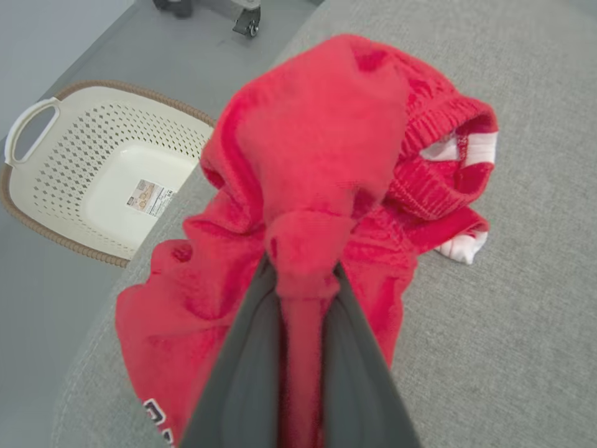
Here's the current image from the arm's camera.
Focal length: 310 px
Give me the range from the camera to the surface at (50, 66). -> 511 millimeters.
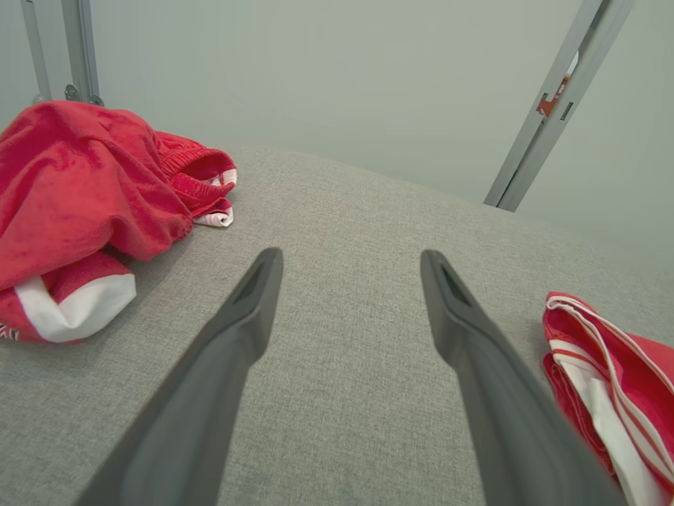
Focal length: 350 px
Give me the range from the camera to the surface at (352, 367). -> 217 millimeters.
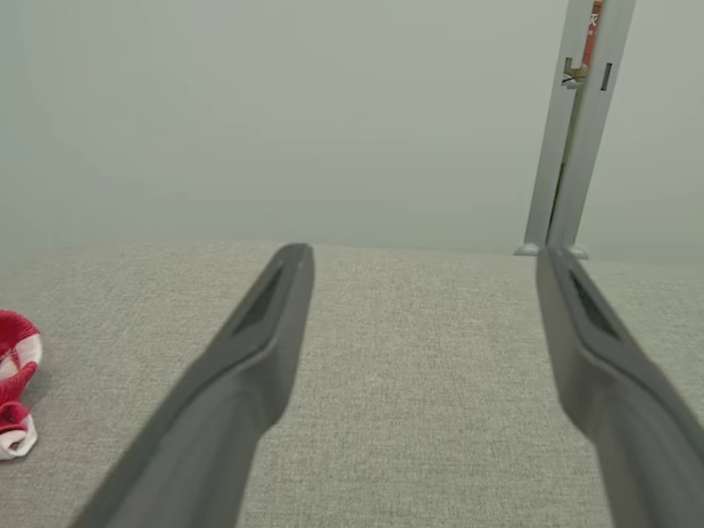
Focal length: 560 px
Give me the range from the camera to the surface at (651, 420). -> 68 millimeters.
